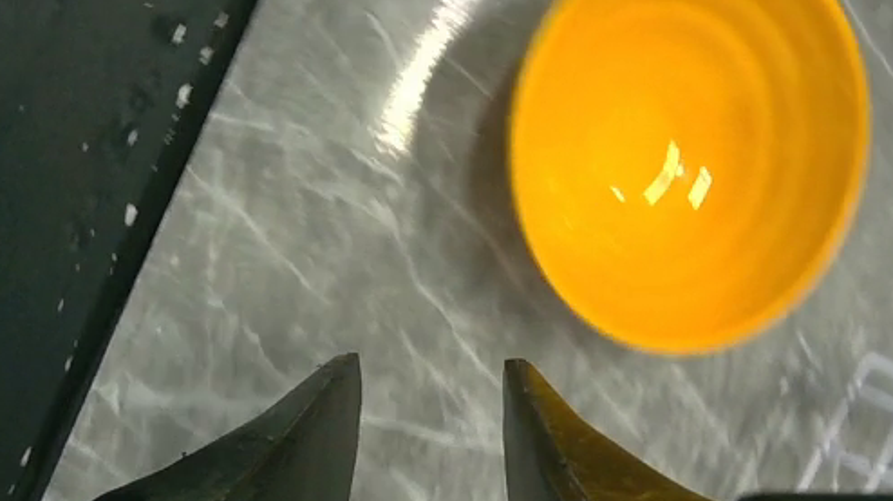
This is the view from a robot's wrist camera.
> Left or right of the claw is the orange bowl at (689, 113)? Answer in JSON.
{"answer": "right"}
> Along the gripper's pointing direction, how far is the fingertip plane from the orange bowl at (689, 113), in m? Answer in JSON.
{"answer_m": 0.121}
